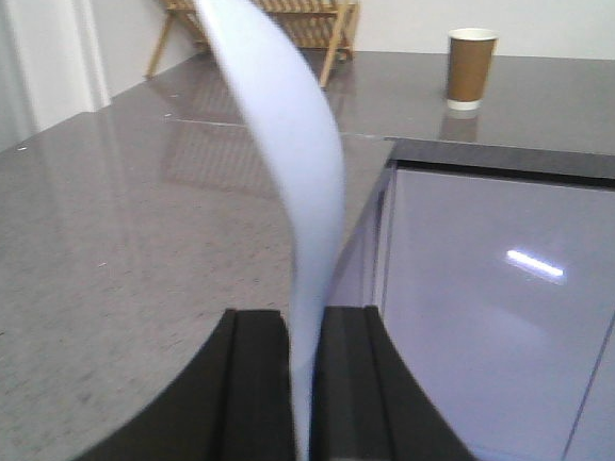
Of the spot at (101, 435) and the spot at (233, 364), which one is farther from the camera?
=> spot at (101, 435)
Is the spot at (204, 291) nearer the camera than the spot at (171, 460) is? Yes or no?
=> No.
Give me the depth of the spot at (480, 413). Measure in cm.
=> 113.9
